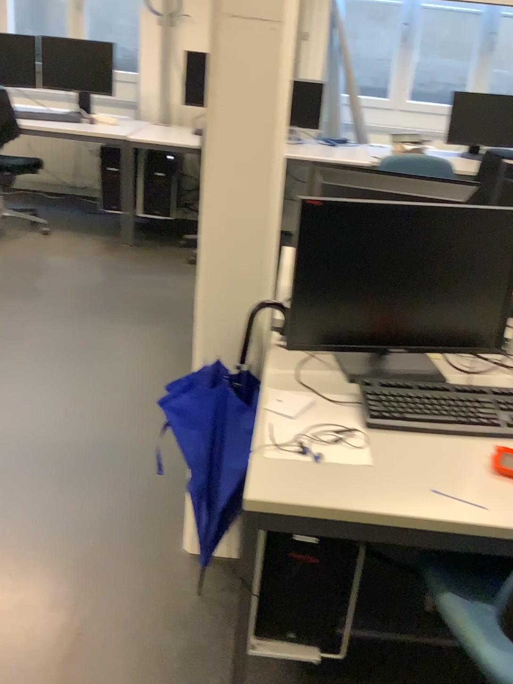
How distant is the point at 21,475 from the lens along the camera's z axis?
2587mm

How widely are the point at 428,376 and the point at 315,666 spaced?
31.0 inches

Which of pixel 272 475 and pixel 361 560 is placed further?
pixel 361 560

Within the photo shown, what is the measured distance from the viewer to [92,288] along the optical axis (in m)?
4.40

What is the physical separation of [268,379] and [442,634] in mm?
835

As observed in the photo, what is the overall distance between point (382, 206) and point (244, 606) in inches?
36.7

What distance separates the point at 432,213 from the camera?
1722 mm

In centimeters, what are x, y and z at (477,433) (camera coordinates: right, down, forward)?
(46, 19, 156)

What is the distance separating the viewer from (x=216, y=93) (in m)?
1.79

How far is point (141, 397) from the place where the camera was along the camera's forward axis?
3.20 meters

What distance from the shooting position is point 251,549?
1.39 metres

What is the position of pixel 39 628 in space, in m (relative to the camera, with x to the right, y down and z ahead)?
(-0.56, 0.74, 1.95)

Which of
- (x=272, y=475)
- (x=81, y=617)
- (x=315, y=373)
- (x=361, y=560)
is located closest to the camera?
(x=272, y=475)

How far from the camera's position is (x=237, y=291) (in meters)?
1.94

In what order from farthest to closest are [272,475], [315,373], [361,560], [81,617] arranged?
1. [81,617]
2. [315,373]
3. [361,560]
4. [272,475]

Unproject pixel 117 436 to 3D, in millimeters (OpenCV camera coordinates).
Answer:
(-530, 361, 2882)

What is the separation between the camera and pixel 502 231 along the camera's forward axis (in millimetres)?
1778

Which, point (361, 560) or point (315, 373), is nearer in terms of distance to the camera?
point (361, 560)

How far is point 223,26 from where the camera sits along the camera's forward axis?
1744 millimetres

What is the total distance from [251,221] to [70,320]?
2.27m

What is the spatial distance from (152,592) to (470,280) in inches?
47.6

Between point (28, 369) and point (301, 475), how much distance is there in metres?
2.25
